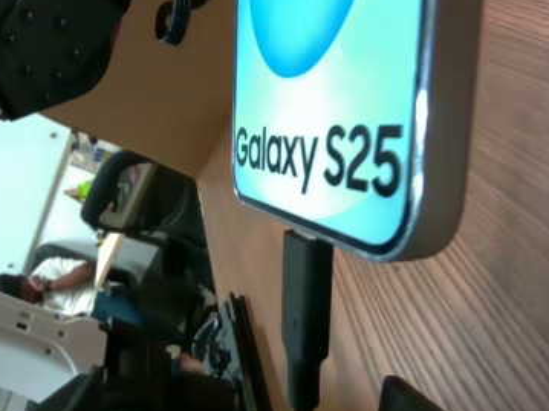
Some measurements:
Measured in the wrist cam image, the phone @ (361, 11)'s vertical distance from the end effector's aim line is 6.9 centimeters up.
To grasp the phone @ (361, 11), the jaws have to slide right.
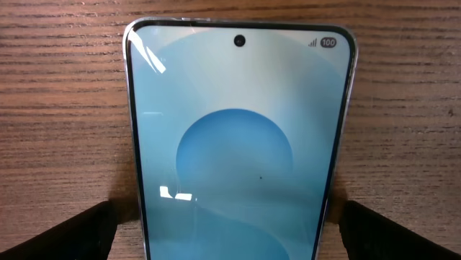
Measured in the wrist cam image, the phone @ (239, 84)'s vertical distance from the end effector's aim line is 5.1 centimeters up.
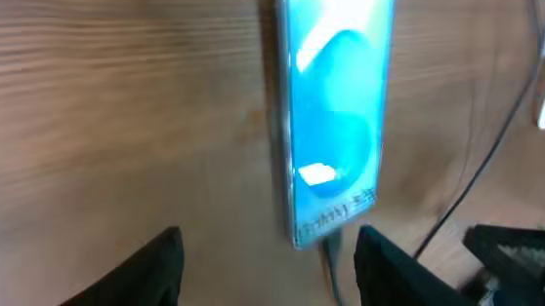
Measured in the wrist cam image, the phone @ (335, 0)'s vertical distance from the end effector's aim line is 6.3 centimeters up.
